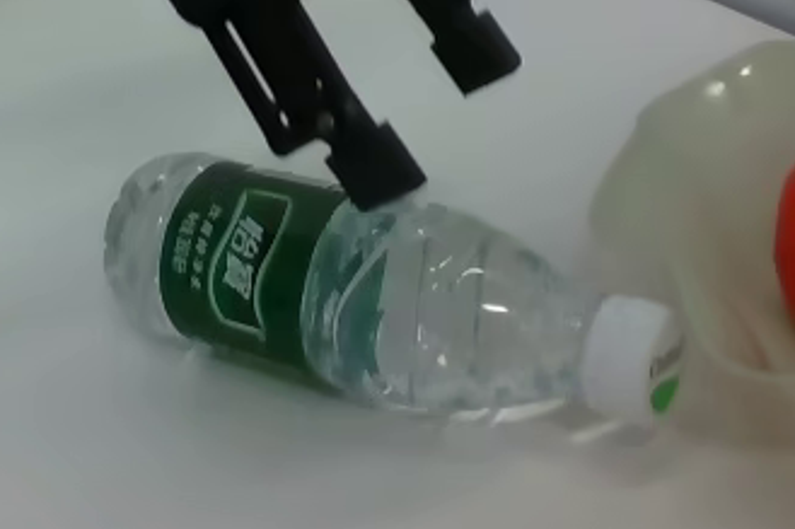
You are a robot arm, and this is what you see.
> Length of the bottle?
Approx. 0.177 metres.
> From this vantage point, how far off is the fruit plate?
Approx. 0.440 metres.
> How wide do my fingers need to spread to hold the bottle?
Approx. 0.059 metres.
